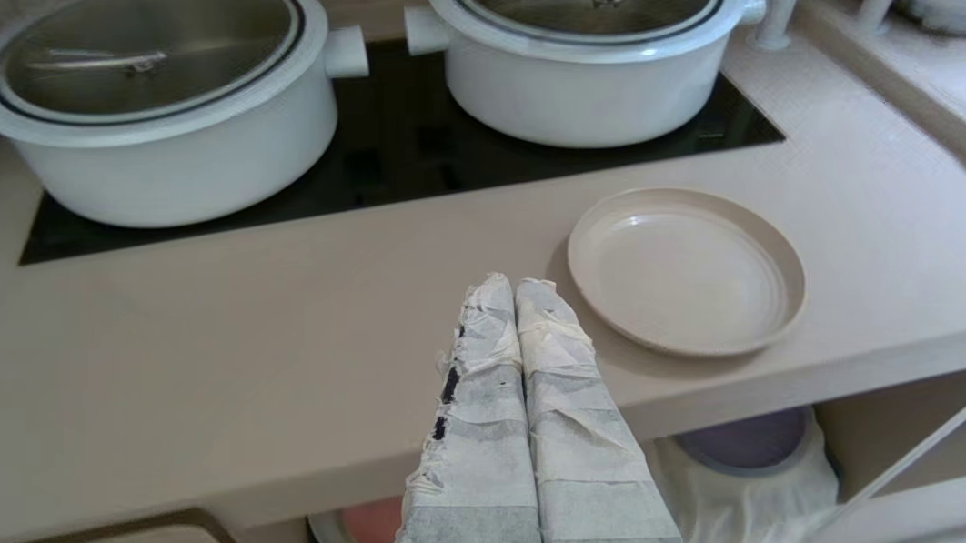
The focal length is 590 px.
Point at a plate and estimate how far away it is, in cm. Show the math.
Pixel: (686, 270)
Edge pixels: (571, 273), (803, 273)
Span in the image = 803 - 571 = 232 px
Real span ≈ 20.4 cm
Distance = focal length · real span / span in the image = 590 · 20.4 / 232 = 51.9 cm
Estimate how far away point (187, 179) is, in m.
0.534
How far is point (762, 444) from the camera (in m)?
0.866
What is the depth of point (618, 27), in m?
0.707
